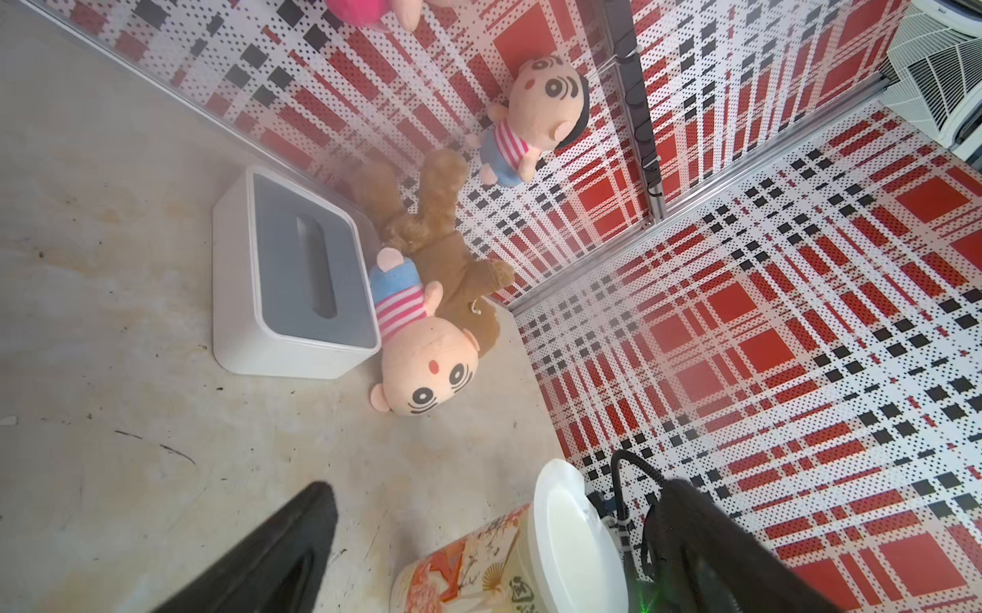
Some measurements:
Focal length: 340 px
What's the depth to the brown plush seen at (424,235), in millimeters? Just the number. 446
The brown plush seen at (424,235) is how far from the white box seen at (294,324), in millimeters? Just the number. 203
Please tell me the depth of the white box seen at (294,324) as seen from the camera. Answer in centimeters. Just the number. 28.5
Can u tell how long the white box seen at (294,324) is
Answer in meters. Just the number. 0.190
